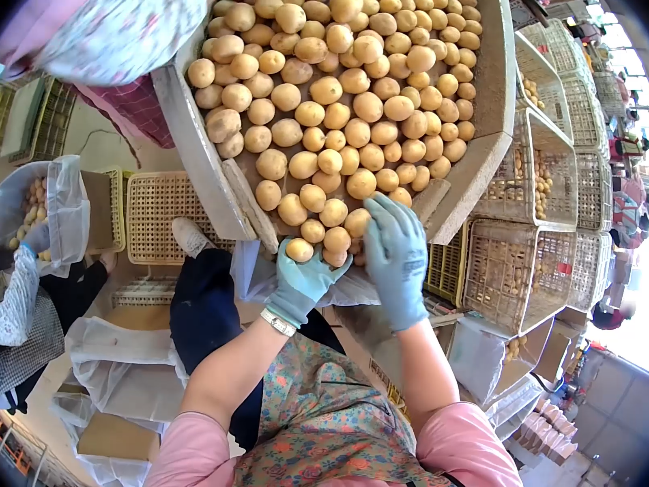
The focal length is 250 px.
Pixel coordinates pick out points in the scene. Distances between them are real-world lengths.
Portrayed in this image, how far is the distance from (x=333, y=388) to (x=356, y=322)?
47.1 cm

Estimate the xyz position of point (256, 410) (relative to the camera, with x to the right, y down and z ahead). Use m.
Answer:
(-0.131, 0.323, 0.395)

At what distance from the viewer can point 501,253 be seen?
0.696 metres

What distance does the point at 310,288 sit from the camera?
430mm

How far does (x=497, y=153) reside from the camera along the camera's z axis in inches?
14.24

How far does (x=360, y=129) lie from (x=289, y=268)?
261mm

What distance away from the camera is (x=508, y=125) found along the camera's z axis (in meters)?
0.349

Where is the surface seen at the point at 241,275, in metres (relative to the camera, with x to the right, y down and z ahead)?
(-0.181, 0.069, 0.522)

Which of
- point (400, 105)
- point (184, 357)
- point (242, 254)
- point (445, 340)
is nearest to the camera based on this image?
point (400, 105)

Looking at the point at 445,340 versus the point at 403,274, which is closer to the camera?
the point at 403,274

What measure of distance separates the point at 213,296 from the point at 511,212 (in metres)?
0.832

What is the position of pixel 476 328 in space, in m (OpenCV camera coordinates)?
(0.540, 0.296, 0.733)

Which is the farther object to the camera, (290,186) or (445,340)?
(445,340)

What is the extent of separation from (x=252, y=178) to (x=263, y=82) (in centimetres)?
15.6

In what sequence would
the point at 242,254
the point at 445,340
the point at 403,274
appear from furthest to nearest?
the point at 445,340 > the point at 242,254 > the point at 403,274

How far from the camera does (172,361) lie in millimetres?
509

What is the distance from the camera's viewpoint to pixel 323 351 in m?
0.779

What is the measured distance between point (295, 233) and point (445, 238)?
26.6 cm

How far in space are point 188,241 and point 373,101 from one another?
2.449 feet

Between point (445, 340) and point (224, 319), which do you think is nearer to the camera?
point (224, 319)

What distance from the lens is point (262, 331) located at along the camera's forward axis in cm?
37.6

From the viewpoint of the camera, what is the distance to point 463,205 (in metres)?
0.378

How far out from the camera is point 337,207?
414 millimetres
